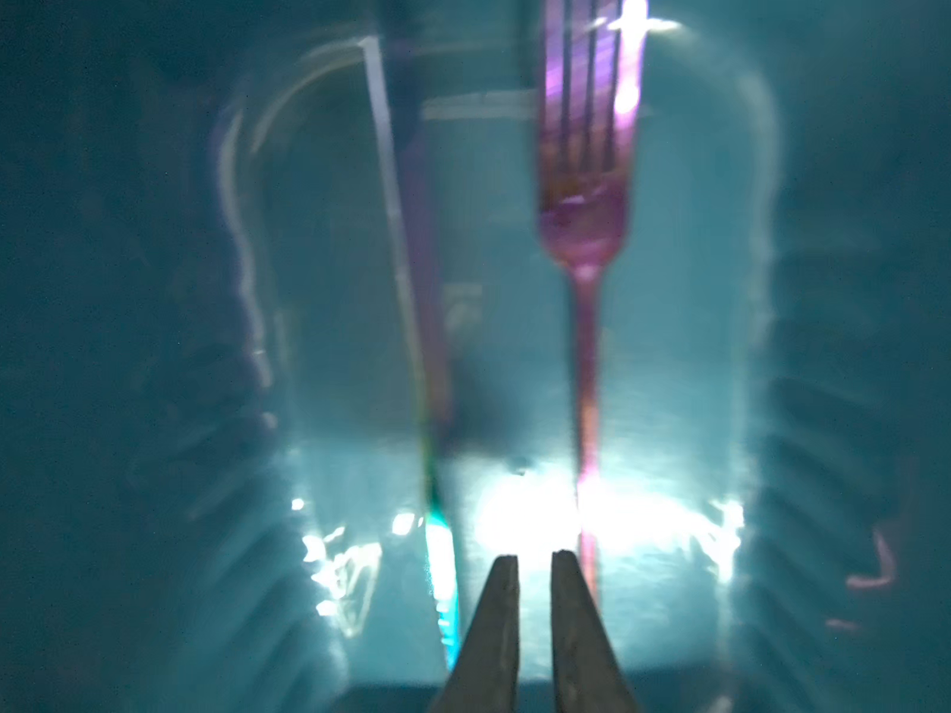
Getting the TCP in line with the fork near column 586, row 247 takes 17 mm to the right and 63 mm up.
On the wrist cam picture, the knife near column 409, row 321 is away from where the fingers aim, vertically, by 45 mm up.
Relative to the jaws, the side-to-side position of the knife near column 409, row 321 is 31 mm to the left.
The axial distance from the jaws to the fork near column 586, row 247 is 44 mm.
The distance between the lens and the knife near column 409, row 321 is 109 mm.
